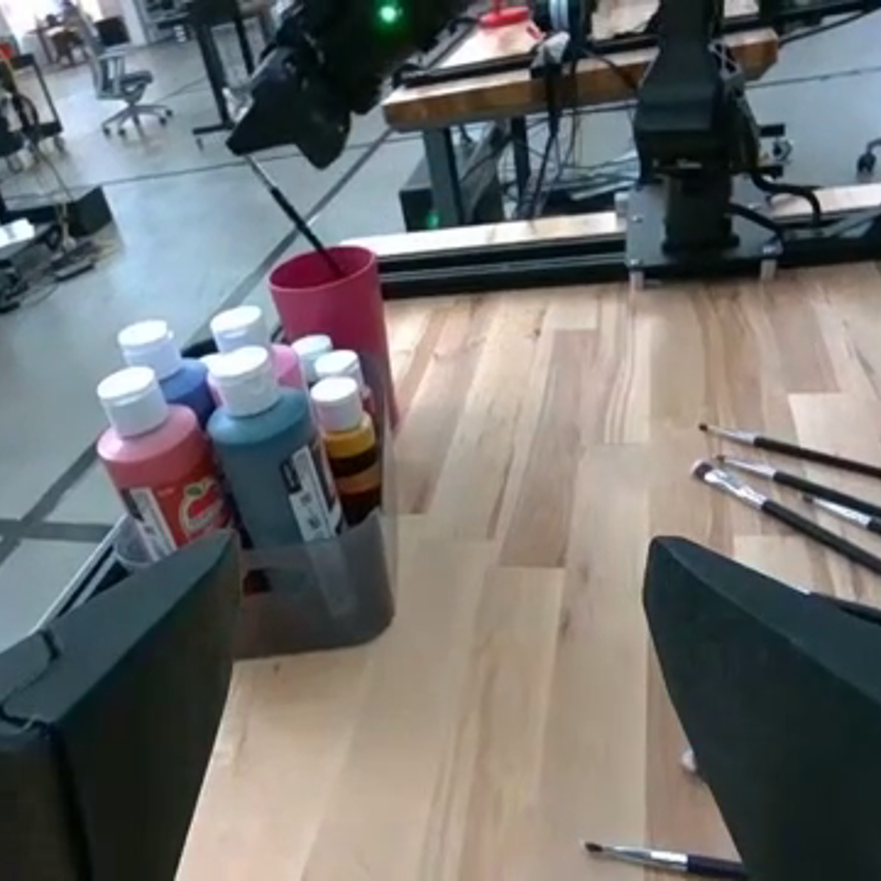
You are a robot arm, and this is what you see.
Approaching the white cap @ (128, 392) to sweep it apart from the dark handle @ (774, 510): come at it from the left or right, in camera terms?
Answer: right
If a vertical crop line were drawn between the white cap @ (128, 392) and the dark handle @ (774, 510), which side, left or right, should you keep to retain the white cap @ (128, 392)?
Answer: left
